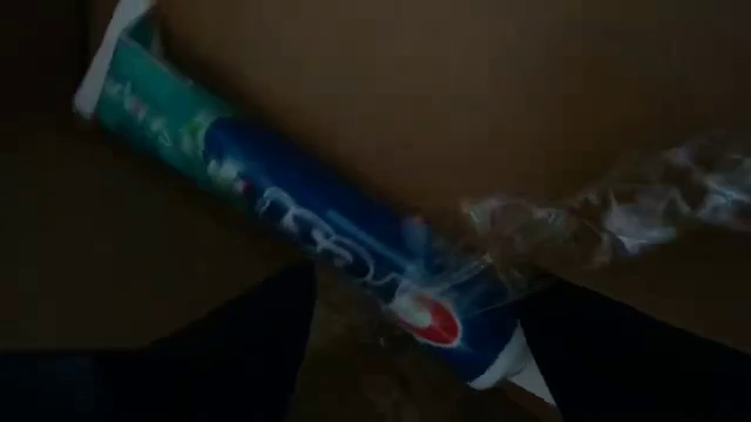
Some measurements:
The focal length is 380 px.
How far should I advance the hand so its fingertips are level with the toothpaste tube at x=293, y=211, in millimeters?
23mm more.

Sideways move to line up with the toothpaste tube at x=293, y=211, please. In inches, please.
1.5in left to line up with the toothpaste tube at x=293, y=211.

